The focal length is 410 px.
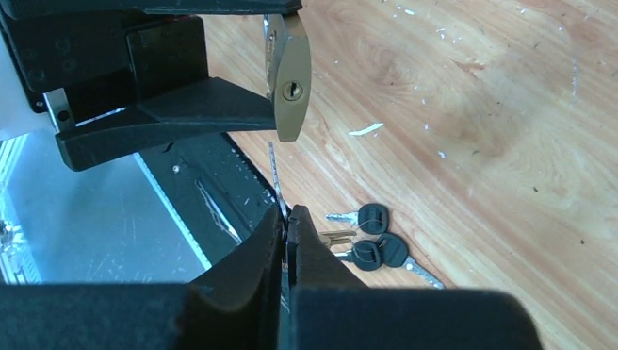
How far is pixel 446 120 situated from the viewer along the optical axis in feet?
1.06

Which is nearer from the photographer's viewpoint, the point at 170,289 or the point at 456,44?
the point at 170,289

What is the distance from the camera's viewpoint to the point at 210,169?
1.553 ft

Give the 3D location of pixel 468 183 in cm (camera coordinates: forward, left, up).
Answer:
(31.3, -12.3, -0.6)

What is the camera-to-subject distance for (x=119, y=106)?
23.2 cm

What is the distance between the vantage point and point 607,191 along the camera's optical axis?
0.867ft

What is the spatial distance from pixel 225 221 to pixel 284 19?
31.3 centimetres

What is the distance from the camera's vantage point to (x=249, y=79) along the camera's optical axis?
1.459 ft

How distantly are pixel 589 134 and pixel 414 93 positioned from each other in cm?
12.8

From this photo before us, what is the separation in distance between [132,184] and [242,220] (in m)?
0.21

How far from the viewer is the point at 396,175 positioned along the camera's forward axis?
0.35 meters

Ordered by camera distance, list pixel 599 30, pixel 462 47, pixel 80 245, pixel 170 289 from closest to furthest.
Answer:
1. pixel 170 289
2. pixel 599 30
3. pixel 462 47
4. pixel 80 245

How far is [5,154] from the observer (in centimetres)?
81.8

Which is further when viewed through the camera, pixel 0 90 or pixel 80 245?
pixel 80 245

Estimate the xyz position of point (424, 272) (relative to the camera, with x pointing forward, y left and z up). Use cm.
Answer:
(33.0, -9.3, -7.8)

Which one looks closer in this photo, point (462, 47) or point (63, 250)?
point (462, 47)

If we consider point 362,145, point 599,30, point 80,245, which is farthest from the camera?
point 80,245

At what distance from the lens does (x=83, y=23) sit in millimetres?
191

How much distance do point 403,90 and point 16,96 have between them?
0.27 meters

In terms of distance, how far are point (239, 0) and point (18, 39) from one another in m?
0.10

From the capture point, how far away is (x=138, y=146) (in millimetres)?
218

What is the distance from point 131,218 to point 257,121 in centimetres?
41.6

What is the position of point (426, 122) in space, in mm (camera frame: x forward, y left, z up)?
(332, -96, 43)
